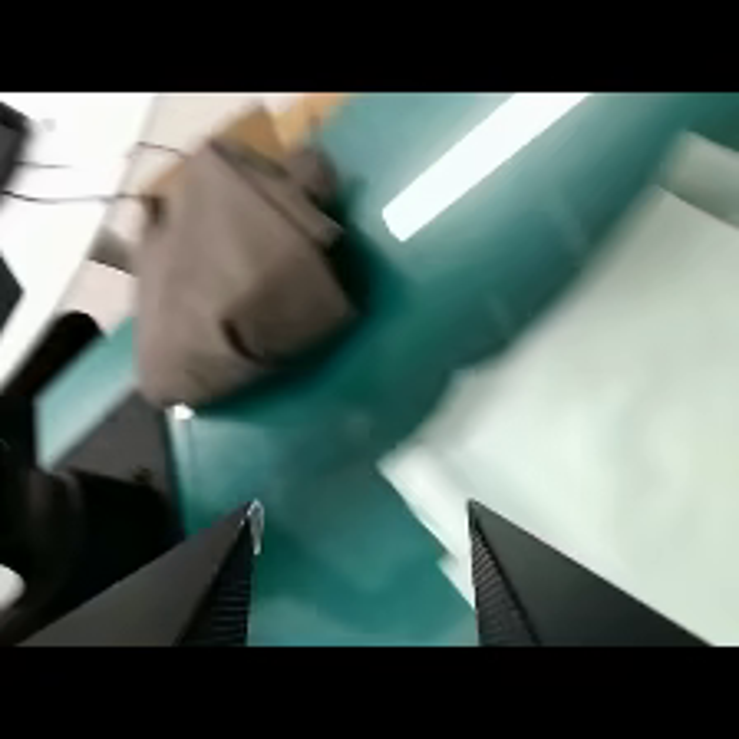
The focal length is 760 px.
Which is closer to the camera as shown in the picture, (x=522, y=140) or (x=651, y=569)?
(x=651, y=569)

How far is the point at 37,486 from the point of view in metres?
0.465

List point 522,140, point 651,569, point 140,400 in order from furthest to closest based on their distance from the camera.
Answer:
point 140,400 > point 522,140 > point 651,569

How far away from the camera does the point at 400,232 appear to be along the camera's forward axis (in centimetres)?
47.0

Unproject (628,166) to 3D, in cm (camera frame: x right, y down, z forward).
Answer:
(15.1, -12.0, 37.2)

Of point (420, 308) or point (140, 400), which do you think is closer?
point (420, 308)

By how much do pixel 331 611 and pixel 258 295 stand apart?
18.7 cm

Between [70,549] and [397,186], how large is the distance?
30.5 centimetres

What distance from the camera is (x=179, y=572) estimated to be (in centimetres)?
12.5

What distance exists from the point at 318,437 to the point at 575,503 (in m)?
0.176

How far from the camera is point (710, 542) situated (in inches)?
11.38

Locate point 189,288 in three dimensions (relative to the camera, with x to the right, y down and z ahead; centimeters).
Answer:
(-8.4, -7.8, 48.2)

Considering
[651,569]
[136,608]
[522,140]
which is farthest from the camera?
[522,140]

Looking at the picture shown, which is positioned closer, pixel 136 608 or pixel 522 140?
pixel 136 608

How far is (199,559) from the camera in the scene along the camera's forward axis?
0.430 ft

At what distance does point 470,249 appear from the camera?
42.6 cm

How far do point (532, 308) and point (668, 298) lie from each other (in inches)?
2.67

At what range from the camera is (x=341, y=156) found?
0.539 m

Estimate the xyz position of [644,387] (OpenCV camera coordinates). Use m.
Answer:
(0.139, -0.010, 0.325)

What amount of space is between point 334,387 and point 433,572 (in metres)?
0.143

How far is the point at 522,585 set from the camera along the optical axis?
0.467 ft

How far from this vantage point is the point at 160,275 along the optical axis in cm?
51.3

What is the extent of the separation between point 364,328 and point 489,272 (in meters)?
0.089
